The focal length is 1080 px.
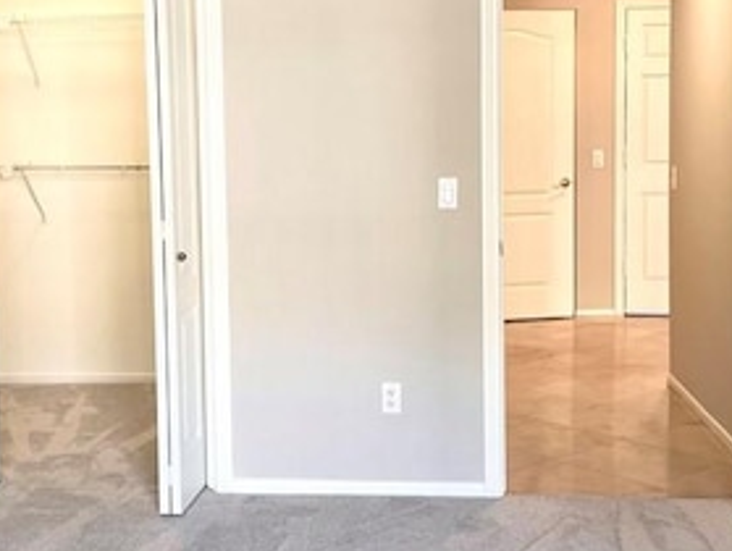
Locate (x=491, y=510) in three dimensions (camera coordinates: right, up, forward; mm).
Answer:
(444, -832, 3927)

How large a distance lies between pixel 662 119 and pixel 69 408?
4.57 meters

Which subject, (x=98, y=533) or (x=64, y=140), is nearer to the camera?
(x=98, y=533)

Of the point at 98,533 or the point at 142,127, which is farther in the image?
the point at 142,127

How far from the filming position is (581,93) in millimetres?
7615

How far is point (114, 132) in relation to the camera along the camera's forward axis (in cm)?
571

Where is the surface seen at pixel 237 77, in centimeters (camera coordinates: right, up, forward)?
(-48, 73, 395)

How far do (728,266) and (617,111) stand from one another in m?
3.35

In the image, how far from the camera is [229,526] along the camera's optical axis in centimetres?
378

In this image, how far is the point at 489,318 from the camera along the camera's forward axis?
3.99 meters

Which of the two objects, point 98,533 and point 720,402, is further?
point 720,402

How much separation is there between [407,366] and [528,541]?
776 mm

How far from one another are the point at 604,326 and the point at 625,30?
6.74ft

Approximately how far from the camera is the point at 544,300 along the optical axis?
7.70m

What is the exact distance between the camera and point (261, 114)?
13.0ft

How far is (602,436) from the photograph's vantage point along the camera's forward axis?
16.0 feet

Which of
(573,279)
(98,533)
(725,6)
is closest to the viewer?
(98,533)

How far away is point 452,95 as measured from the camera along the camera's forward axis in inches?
154

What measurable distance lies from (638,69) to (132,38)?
3.70 meters

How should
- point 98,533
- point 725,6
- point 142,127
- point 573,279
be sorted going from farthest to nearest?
1. point 573,279
2. point 142,127
3. point 725,6
4. point 98,533

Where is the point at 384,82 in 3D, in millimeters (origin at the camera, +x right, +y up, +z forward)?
(65, 703, 3915)

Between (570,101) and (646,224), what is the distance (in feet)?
3.39

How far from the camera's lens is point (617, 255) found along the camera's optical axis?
780 centimetres
